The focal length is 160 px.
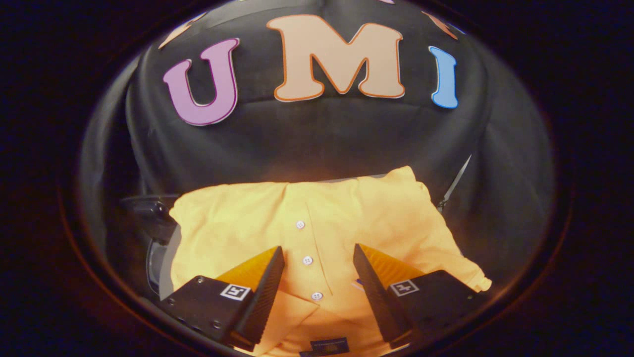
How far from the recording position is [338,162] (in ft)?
1.697

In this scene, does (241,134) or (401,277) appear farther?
(241,134)

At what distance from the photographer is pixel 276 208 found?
17.5 centimetres

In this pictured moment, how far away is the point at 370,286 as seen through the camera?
3.26 inches

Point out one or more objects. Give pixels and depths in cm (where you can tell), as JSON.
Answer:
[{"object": "collar", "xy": [317, 322]}, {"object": "folded yellow shirt", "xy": [317, 232], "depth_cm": 14.8}, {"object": "button placket", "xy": [307, 260]}]

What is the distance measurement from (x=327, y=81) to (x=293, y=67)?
0.094 meters

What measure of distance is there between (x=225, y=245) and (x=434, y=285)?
0.574 ft

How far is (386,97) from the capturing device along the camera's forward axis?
14.49 inches

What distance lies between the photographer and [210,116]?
1.123 feet

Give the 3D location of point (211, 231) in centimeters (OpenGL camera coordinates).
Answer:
(-12.2, -5.9, -14.3)

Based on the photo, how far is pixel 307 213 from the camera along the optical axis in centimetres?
16.7

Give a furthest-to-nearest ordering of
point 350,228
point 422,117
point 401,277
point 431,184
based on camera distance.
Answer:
1. point 431,184
2. point 422,117
3. point 350,228
4. point 401,277

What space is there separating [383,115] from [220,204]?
1.530 feet

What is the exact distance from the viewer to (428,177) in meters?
0.618

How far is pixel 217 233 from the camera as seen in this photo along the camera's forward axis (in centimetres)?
14.2

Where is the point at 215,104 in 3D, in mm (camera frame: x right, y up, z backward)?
(-292, 254, -320)

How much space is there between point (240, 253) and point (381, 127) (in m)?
0.486

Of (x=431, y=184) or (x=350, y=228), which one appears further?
(x=431, y=184)
